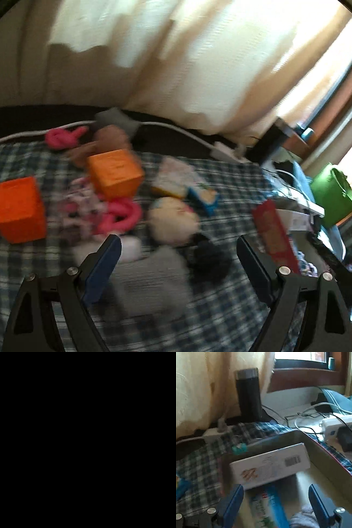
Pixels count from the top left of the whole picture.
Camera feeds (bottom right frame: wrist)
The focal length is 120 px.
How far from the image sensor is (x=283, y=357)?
64.6 cm

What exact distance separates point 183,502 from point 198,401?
29.2cm

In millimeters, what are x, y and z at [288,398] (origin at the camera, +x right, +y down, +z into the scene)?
(125, -228, 634)

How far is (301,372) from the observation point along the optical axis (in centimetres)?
60.2

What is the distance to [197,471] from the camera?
0.27 m

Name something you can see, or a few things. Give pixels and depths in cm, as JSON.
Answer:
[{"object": "blue snack packet", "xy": [274, 523], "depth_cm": 12.6}, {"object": "red-rimmed container", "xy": [338, 469], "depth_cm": 16.9}, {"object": "white box", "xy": [270, 465], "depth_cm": 16.8}, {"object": "grey sock", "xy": [306, 523], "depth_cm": 11.8}]

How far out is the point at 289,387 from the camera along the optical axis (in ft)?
2.00

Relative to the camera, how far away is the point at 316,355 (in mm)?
724

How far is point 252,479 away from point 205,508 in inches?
4.88

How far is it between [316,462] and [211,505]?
0.22 meters

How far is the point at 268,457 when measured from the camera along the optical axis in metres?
0.17

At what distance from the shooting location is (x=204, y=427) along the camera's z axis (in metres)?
0.41

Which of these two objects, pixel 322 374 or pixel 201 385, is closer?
pixel 201 385

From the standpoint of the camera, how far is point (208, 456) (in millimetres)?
309

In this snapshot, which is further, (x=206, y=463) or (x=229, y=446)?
(x=229, y=446)

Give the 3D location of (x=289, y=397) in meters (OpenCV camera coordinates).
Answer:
(0.135, -0.234, 0.639)

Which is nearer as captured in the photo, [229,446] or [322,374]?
[229,446]

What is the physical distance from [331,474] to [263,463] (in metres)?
0.13
